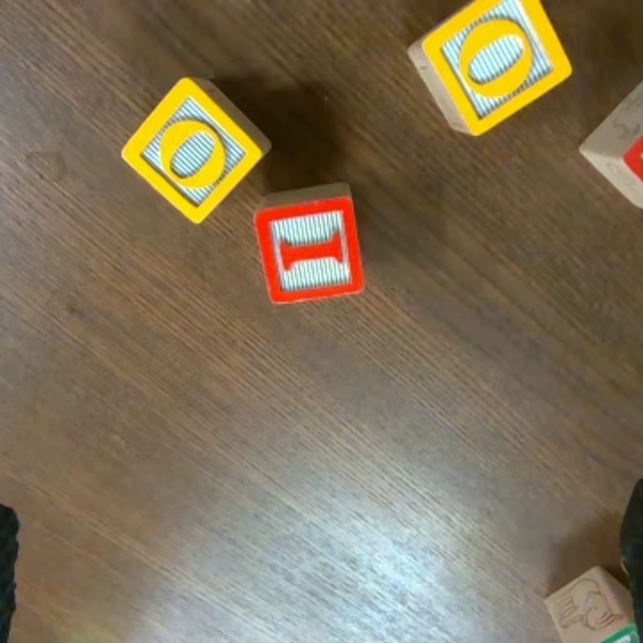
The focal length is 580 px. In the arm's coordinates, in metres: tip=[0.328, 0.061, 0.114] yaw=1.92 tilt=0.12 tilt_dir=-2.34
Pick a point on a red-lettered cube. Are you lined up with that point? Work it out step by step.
Red-lettered cube: at (306, 217)
Where the gripper would land: (317, 299)
Gap right in the picture ≈ -0.003 m
Gap up in the picture ≈ 0.035 m
Picture right, in the arm's axes = (cos(yaw), sin(yaw)) = (cos(1.92), sin(1.92)) = (-0.342, 0.940)
Picture up, in the arm's axes = (-sin(yaw), cos(yaw)) = (-0.940, -0.342)
Move = gap right × picture right + gap up × picture up = -0.003 × (-0.342, 0.940) + 0.035 × (-0.940, -0.342) = (-0.032, -0.015) m
Goal = tip + move = (0.328, 0.061) + (-0.032, -0.015) = (0.296, 0.046) m
Length of the move = √((-0.032)² + (-0.015)²) = 0.035 m
Lined up (within 0.02 m)? 0.035 ≥ 0.02, so no
